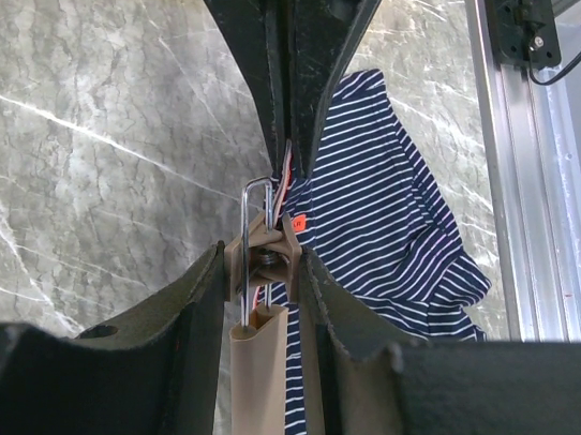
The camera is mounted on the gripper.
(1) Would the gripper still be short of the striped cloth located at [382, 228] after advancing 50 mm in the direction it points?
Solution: Yes.
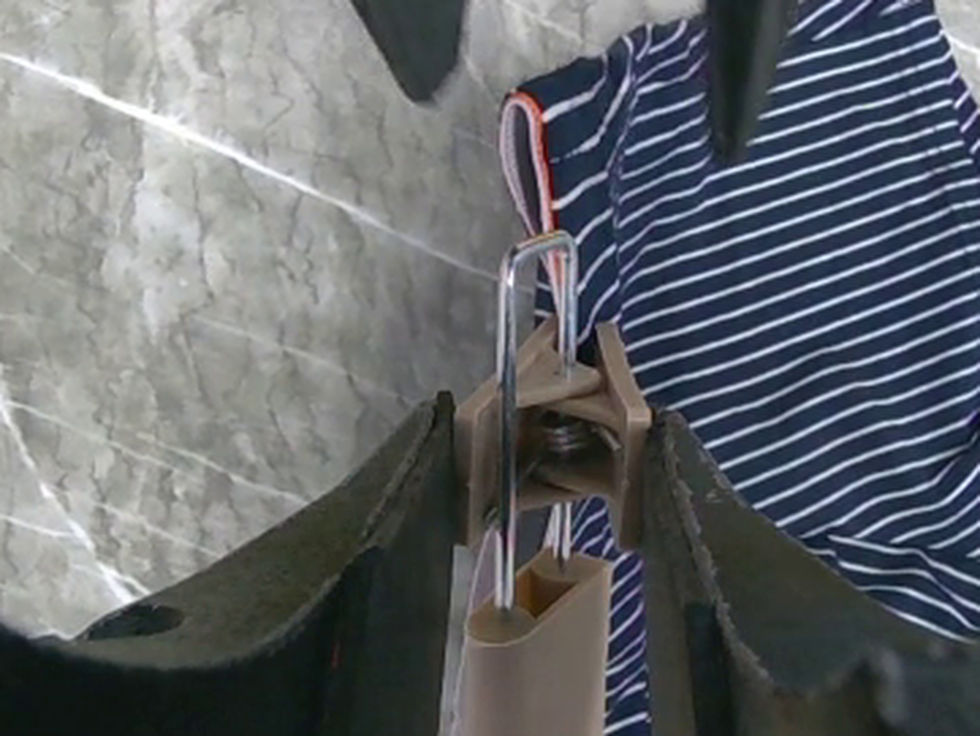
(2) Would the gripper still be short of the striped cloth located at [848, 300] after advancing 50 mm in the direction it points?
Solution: Yes.
